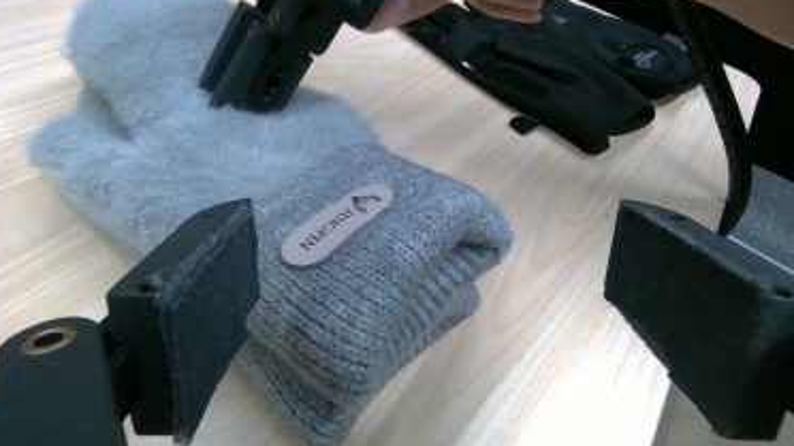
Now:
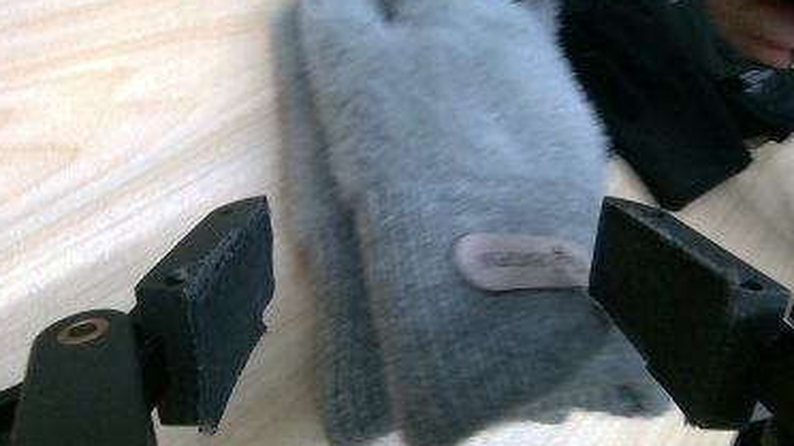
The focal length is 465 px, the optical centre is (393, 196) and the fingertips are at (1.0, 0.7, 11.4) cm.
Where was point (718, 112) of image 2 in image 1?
[615, 81]
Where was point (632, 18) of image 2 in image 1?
[528, 37]
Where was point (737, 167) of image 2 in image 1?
[638, 110]
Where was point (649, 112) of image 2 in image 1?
[556, 89]
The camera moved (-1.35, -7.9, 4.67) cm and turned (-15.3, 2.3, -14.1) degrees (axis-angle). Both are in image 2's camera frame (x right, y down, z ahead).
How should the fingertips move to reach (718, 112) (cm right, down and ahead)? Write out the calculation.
Match in image 1: (615, 81)
Lens distortion: small
Corrected for the turn = (615, 81) rotated by (15.3, -2.3, 14.1) degrees = (650, 5)
Parallax in y = 5 - 112 = -107 px
Pixels from centre = 5 - 196 = -191 px
Depth = (focal length * move down - pixels from centre * move ahead) / parallax = (465 * (-7.9) - (-191) * 4.67) / (-107) = (-3673.5 - (-891.97)) / (-107) = -2781.53 / (-107) = 26.0 cm
Right of the camera ≈ 18.4 cm
Down from the camera ≈ -4.8 cm
Offset = (right, down, depth) - fingertips = (18.4, -4.8, 26.0) - (1.0, 0.7, 11.4) = (17.4, -5.5, 14.6) cm
Between the fingers? no
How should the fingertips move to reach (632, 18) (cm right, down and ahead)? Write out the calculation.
Match in image 1: (528, 37)
Lens distortion: small
Corrected for the turn = (528, 37) rotated by (15.3, -2.3, 14.1) degrees = (579, -72)
Parallax in y = -72 - 18 = -90 px
Pixels from centre = -72 - 196 = -268 px
Depth = (focal length * move down - pixels from centre * move ahead) / parallax = (465 * (-7.9) - (-268) * 4.67) / (-90) = (-3673.5 - (-1251.56)) / (-90) = -2421.94 / (-90) = 26.9 cm
Right of the camera ≈ 14.0 cm
Down from the camera ≈ -10.4 cm
Offset = (right, down, depth) - fingertips = (14.0, -10.4, 26.9) - (1.0, 0.7, 11.4) = (13.0, -11.1, 15.5) cm
Between the fingers? no
